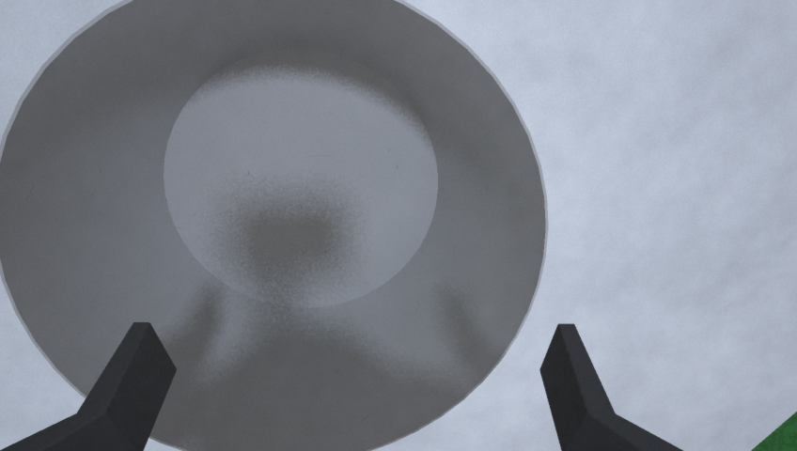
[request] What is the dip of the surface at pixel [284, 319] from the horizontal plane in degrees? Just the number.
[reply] 69
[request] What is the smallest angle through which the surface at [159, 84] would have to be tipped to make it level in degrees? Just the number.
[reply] 72
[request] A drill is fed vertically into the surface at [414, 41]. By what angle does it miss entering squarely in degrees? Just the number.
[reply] 80
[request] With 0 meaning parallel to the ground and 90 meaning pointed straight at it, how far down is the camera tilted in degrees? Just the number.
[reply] 67
